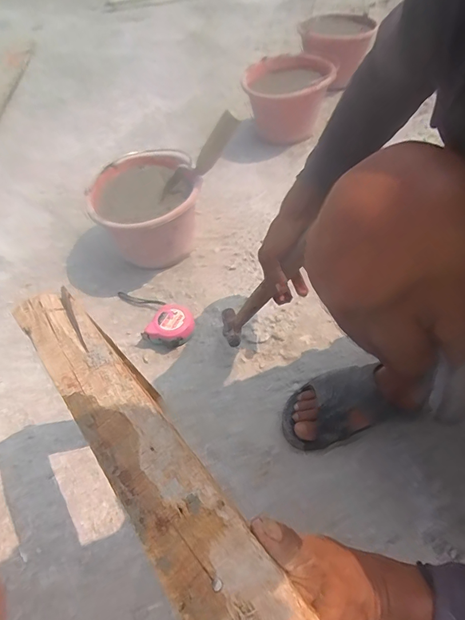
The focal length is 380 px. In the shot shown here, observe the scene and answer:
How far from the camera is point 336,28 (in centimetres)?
118.0

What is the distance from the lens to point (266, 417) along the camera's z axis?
0.610 metres

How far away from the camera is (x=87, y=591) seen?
0.490 metres

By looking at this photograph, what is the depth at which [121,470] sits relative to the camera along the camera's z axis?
10.09 inches

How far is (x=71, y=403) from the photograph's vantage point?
1.010 ft

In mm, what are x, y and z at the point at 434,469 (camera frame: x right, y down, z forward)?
(292, 231, 548)

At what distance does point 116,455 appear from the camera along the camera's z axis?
0.868 ft

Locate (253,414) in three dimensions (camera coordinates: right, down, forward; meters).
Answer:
(0.033, 0.169, 0.615)

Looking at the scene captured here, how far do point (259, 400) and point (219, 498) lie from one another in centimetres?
40.7

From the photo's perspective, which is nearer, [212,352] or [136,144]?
[212,352]

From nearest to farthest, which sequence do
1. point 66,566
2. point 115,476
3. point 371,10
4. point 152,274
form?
point 115,476 < point 66,566 < point 152,274 < point 371,10

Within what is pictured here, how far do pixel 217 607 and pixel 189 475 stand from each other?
0.071 metres

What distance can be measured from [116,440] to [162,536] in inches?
3.00

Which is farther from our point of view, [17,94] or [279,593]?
[17,94]

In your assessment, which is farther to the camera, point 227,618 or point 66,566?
point 66,566

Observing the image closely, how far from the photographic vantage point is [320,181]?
529 mm

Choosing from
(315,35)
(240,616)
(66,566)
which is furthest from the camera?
(315,35)

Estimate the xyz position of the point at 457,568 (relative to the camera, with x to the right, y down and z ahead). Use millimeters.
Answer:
(162, 186, 272)

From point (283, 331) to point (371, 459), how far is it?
0.858 ft

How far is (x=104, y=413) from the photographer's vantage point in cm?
29.2

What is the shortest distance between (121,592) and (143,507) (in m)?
0.356

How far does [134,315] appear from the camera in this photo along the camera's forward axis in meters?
0.764

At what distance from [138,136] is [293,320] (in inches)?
32.69
